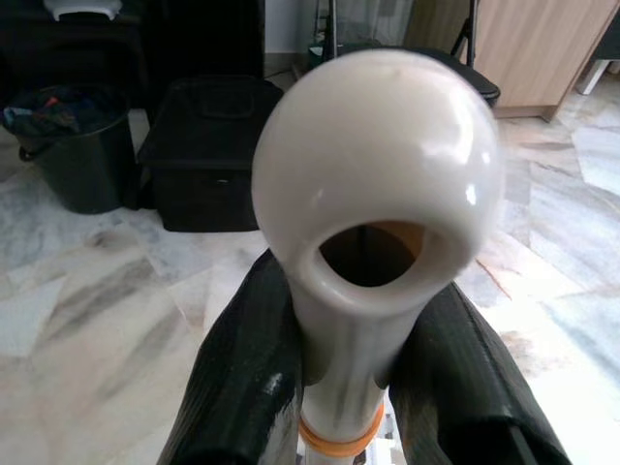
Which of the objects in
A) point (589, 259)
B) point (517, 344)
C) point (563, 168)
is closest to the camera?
point (517, 344)

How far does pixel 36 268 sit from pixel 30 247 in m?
0.079

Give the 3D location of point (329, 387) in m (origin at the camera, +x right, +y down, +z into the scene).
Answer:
(0.003, 0.031, 0.078)

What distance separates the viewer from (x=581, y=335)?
37.76 inches

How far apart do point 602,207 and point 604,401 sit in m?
0.738

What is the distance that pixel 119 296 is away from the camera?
3.000 feet

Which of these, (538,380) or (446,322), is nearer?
(446,322)

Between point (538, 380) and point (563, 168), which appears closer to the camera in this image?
point (538, 380)

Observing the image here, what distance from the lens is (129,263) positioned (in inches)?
38.52

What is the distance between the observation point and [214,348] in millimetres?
62

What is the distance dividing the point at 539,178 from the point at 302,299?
1.579m

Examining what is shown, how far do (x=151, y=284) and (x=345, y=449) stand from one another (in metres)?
0.943

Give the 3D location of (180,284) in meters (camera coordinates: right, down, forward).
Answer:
(-0.325, 0.130, 0.952)

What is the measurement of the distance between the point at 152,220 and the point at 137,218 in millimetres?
44

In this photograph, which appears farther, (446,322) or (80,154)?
(80,154)

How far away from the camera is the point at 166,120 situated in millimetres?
1018

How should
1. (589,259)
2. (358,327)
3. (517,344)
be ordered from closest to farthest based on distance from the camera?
(358,327) → (517,344) → (589,259)

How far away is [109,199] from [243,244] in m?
0.389

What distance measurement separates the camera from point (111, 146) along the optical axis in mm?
981

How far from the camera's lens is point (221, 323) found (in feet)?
0.220

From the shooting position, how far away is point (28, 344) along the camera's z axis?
2.721ft

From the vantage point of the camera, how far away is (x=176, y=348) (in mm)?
848

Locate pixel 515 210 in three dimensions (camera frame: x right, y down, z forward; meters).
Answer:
(0.654, -0.066, 1.264)
